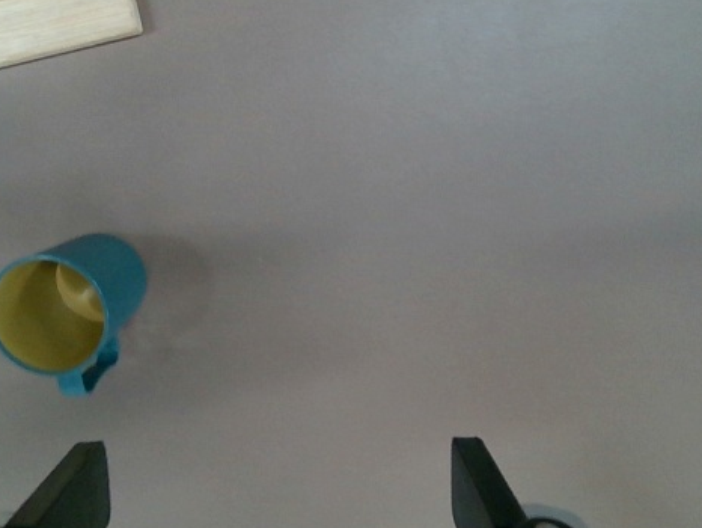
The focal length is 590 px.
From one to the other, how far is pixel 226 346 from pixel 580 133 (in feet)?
1.056

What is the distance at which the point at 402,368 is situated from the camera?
483 mm

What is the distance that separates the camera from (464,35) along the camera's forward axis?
0.426m

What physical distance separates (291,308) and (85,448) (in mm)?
328

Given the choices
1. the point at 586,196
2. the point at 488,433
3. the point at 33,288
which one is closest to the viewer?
the point at 33,288

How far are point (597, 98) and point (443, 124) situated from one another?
4.60 inches

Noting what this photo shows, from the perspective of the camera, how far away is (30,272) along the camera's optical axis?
406 mm

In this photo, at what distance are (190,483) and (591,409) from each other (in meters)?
0.342

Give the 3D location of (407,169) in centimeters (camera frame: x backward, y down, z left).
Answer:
(-44.6, -7.2, -4.3)

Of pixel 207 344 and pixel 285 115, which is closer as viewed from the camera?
pixel 285 115

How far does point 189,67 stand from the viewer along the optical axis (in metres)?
0.420

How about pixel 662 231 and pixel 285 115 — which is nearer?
pixel 285 115

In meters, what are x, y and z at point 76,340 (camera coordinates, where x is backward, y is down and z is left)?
(-0.423, 0.056, 0.204)

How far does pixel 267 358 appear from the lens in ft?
1.560

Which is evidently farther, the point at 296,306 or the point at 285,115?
the point at 296,306

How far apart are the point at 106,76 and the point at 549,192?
348 mm

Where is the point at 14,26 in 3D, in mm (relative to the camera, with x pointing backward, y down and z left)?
(-391, -168, 239)

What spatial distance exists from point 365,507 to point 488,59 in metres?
0.380

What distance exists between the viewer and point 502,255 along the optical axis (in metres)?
0.466

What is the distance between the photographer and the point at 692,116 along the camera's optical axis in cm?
44.8

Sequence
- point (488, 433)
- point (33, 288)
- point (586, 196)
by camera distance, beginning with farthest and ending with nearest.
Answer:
point (488, 433) > point (586, 196) > point (33, 288)

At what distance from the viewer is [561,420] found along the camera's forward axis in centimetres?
50.0

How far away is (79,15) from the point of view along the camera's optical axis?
0.392m
